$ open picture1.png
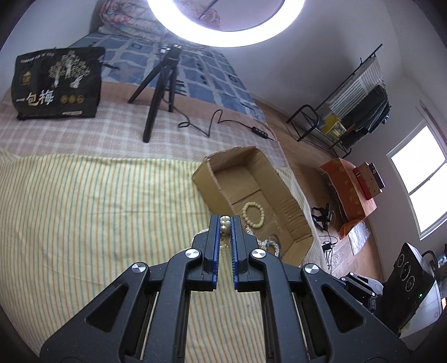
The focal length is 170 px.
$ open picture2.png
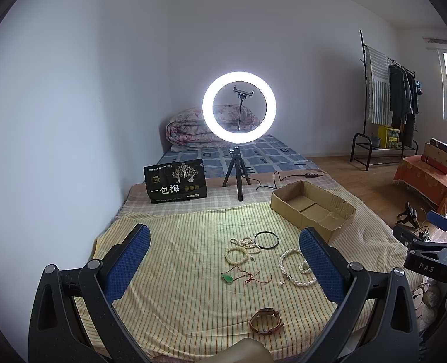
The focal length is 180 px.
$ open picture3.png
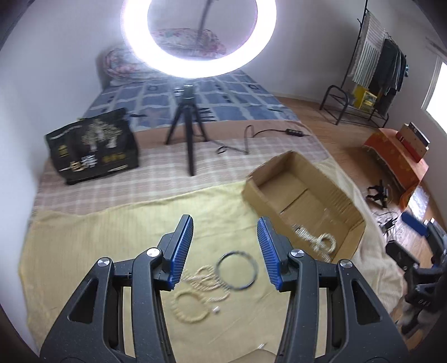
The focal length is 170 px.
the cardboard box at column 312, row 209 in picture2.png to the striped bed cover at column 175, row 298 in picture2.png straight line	19.8 inches.
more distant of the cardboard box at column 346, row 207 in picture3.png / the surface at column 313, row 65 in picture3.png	The surface at column 313, row 65 in picture3.png.
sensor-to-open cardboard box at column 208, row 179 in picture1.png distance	11.3 inches.
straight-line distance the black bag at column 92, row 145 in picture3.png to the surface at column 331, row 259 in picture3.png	22.6 inches.
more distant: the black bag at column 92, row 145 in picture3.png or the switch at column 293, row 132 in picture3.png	The switch.
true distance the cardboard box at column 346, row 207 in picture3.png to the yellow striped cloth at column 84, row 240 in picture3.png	22.6 inches.
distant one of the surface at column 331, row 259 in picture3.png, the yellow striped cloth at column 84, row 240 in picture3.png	The surface at column 331, row 259 in picture3.png.
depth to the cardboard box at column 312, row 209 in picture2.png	22.5 inches.
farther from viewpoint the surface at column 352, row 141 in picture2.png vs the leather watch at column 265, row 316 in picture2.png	The surface at column 352, row 141 in picture2.png.
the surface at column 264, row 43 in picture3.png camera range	9.6 inches.
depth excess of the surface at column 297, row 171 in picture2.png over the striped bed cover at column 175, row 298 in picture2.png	21.9 inches.
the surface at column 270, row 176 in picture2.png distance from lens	33.3 inches.
